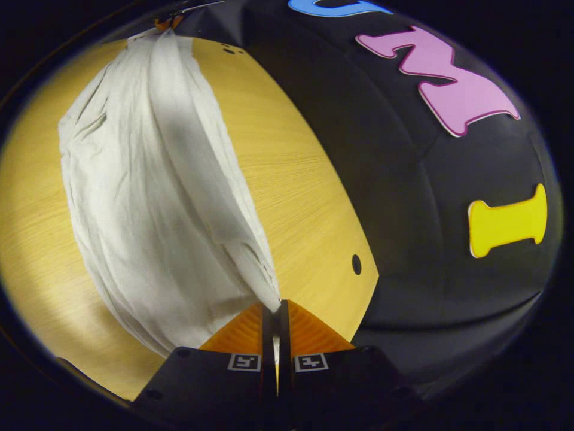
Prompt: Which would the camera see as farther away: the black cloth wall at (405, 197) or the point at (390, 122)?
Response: black cloth wall at (405, 197)

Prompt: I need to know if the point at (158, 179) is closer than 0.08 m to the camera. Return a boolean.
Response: False

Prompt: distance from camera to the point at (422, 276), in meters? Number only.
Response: 0.464

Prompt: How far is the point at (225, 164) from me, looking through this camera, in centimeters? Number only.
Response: 21.1

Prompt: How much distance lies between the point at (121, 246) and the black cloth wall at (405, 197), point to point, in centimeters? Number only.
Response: 56.5

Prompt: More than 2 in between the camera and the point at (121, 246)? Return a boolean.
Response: True

